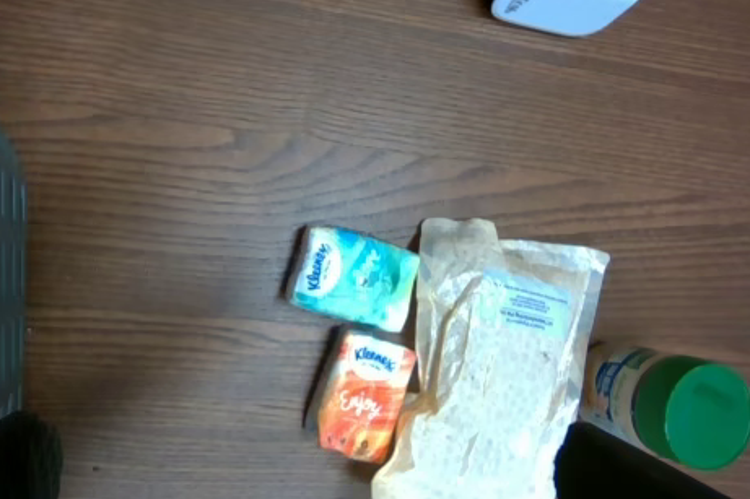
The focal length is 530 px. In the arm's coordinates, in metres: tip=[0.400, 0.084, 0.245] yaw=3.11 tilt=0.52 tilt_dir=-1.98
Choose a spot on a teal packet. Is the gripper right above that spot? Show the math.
Teal packet: pixel (353, 278)
Spot straight below the gripper: (221, 317)
Error right in the image ≈ 0.078 m
Error up in the image ≈ 0.026 m
Image right, in the arm's axes = (cos(yaw), sin(yaw)) = (cos(3.11), sin(3.11)) = (-1.000, 0.032)
Image up, in the arm's axes = (-sin(yaw), cos(yaw)) = (-0.032, -1.000)
Move = error right × image right + error up × image up = 0.078 × (-1.000, 0.032) + 0.026 × (-0.032, -1.000) = (-0.079, -0.024) m
Goal = tip + move = (0.400, 0.084) + (-0.079, -0.024) = (0.321, 0.060) m
Distance to move = √((-0.079)² + (-0.024)²) = 0.083 m
Lined up (within 0.02 m)? 0.083 ≥ 0.02, so no
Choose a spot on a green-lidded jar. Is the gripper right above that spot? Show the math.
Green-lidded jar: pixel (667, 400)
Spot straight below the gripper: (221, 317)
Error right in the image ≈ 0.259 m
Error up in the image ≈ -0.044 m
Image right, in the arm's axes = (cos(yaw), sin(yaw)) = (cos(3.11), sin(3.11)) = (-1.000, 0.032)
Image up, in the arm's axes = (-sin(yaw), cos(yaw)) = (-0.032, -1.000)
Move = error right × image right + error up × image up = 0.259 × (-1.000, 0.032) + (-0.044) × (-0.032, -1.000) = (-0.258, 0.052) m
Goal = tip + move = (0.400, 0.084) + (-0.258, 0.052) = (0.142, 0.136) m
Distance to move = √((-0.258)² + 0.052²) = 0.263 m
Lined up (within 0.02 m)? 0.263 ≥ 0.02, so no
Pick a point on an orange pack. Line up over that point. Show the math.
Orange pack: pixel (357, 403)
Spot straight below the gripper: (221, 317)
Error right in the image ≈ 0.083 m
Error up in the image ≈ -0.052 m
Image right, in the arm's axes = (cos(yaw), sin(yaw)) = (cos(3.11), sin(3.11)) = (-1.000, 0.032)
Image up, in the arm's axes = (-sin(yaw), cos(yaw)) = (-0.032, -1.000)
Move = error right × image right + error up × image up = 0.083 × (-1.000, 0.032) + (-0.052) × (-0.032, -1.000) = (-0.081, 0.055) m
Goal = tip + move = (0.400, 0.084) + (-0.081, 0.055) = (0.319, 0.139) m
Distance to move = √((-0.081)² + 0.055²) = 0.098 m
Lined up before moving (within 0.02 m)? 0.098 ≥ 0.02, so no
